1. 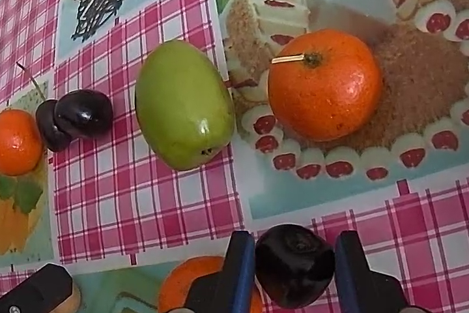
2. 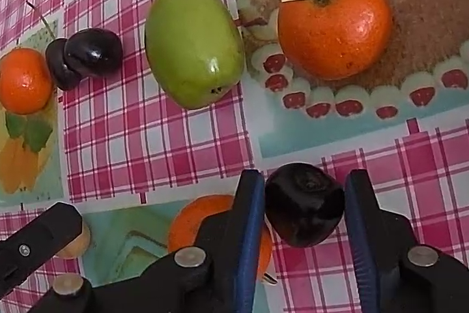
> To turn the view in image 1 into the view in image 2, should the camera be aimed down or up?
down
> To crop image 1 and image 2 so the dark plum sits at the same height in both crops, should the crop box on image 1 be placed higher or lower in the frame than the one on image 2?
lower
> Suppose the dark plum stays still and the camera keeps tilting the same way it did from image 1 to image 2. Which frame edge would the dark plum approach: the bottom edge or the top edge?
the top edge
